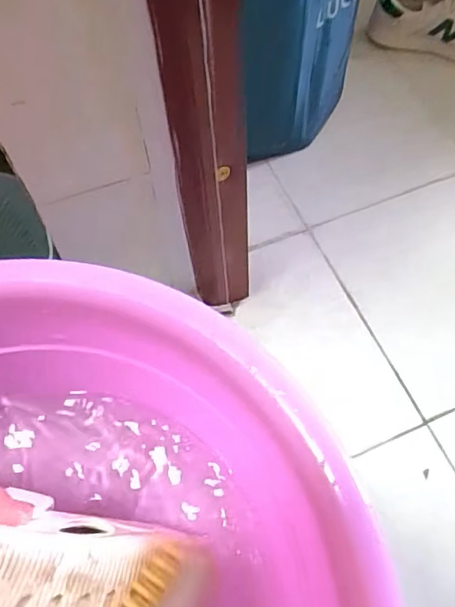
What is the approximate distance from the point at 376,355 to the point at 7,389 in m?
0.45

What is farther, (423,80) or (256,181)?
(423,80)

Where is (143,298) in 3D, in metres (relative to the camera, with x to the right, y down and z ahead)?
(-0.051, -0.003, 0.326)

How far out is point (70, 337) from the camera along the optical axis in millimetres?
365

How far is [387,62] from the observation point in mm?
964

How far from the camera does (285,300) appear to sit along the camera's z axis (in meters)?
0.71

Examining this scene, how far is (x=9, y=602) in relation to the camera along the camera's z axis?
23.5cm

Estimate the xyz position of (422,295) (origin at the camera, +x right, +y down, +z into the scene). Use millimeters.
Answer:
(260, -11, 708)

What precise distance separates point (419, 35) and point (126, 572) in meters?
0.96

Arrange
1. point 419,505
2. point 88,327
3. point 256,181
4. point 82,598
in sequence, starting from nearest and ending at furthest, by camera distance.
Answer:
point 82,598, point 88,327, point 419,505, point 256,181

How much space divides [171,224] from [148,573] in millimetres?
342

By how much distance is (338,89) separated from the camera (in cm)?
85.8

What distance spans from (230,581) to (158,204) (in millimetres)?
329

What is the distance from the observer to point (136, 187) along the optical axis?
0.48 meters

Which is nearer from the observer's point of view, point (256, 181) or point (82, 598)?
point (82, 598)

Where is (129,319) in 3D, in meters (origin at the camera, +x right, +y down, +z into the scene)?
(-0.060, 0.010, 0.329)

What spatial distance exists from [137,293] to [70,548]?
140 millimetres

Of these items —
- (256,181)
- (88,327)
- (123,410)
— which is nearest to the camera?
(88,327)

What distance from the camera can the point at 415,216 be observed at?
767 mm

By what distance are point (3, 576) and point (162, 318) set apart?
147 mm

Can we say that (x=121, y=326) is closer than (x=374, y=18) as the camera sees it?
Yes

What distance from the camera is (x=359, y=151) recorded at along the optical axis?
32.19 inches

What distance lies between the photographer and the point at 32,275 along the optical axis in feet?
1.10
